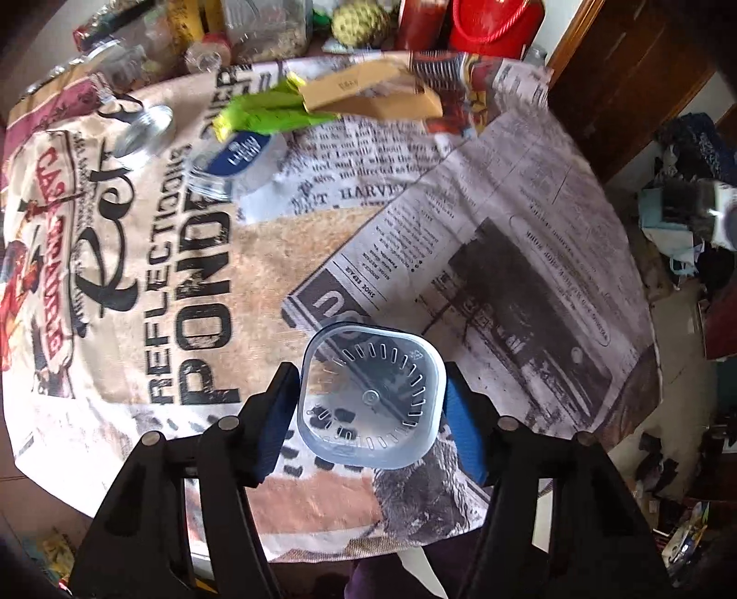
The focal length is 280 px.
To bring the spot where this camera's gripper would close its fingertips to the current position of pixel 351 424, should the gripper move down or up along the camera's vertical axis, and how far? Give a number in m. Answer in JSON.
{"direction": "down", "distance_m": 0.024}

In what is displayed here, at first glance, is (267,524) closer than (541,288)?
Yes

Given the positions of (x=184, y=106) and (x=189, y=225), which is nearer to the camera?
(x=189, y=225)

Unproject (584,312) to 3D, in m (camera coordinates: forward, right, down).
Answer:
(0.168, 0.163, 0.012)

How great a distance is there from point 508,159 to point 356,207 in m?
0.147

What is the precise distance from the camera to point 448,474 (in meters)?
0.133

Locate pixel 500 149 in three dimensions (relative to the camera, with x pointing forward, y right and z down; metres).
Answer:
(0.207, 0.117, -0.132)

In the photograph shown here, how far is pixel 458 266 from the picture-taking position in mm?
168

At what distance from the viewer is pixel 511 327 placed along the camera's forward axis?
16.0cm

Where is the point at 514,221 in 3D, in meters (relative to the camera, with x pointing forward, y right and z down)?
(0.183, 0.107, -0.055)

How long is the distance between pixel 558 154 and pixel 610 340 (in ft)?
0.630

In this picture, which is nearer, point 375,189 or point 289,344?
point 289,344

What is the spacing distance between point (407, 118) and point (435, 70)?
118mm

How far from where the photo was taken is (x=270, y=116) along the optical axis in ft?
0.544

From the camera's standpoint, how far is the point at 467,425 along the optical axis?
7.9 cm

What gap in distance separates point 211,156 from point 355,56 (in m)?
0.200

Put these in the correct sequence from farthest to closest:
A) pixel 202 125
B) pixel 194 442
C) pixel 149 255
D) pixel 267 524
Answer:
pixel 202 125, pixel 149 255, pixel 267 524, pixel 194 442

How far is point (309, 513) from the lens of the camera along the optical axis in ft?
0.397

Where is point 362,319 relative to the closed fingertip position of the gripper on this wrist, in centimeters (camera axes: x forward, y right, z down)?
(2.4, -0.3, -2.3)

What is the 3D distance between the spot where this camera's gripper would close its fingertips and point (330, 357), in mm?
19

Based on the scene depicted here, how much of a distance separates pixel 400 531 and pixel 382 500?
0.026 m

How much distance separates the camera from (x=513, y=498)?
4.5cm

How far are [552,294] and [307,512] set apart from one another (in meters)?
0.209

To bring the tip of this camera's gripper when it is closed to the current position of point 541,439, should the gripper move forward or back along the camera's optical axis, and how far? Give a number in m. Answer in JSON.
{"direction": "back", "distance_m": 0.066}

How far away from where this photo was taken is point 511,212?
0.186 metres

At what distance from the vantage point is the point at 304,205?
0.563ft

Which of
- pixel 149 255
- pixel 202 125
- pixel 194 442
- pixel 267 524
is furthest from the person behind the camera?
pixel 202 125
